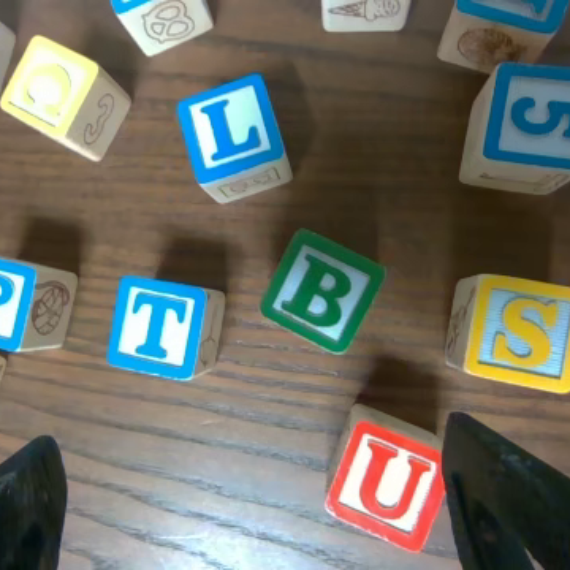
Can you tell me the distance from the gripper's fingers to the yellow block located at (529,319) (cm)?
The gap from the gripper tips to the yellow block located at (529,319) is around 10.2 centimeters.

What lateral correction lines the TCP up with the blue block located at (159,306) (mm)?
The side offset from the fingertips to the blue block located at (159,306) works out to 26 millimeters to the left.

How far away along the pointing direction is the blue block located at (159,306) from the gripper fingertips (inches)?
The axial distance from the jaws to the blue block located at (159,306) is 3.0 inches.

